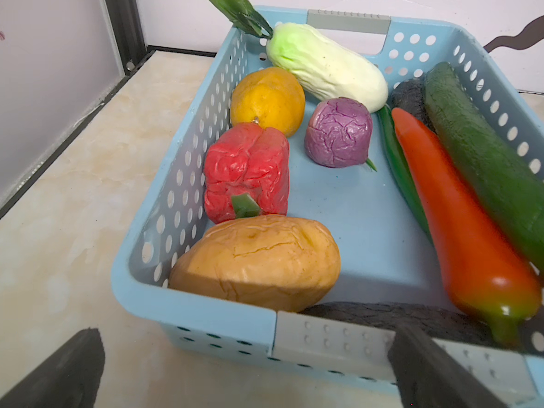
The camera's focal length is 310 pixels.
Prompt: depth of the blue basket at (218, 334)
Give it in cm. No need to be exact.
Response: 11cm.

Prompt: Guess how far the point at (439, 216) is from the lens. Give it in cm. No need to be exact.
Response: 19cm.

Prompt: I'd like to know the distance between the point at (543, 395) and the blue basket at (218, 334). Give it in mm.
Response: 99mm.

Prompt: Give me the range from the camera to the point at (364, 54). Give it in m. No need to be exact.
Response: 0.31m.

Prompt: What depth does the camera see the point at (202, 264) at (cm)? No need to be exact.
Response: 14cm.

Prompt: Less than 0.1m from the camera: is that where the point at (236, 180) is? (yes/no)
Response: No.

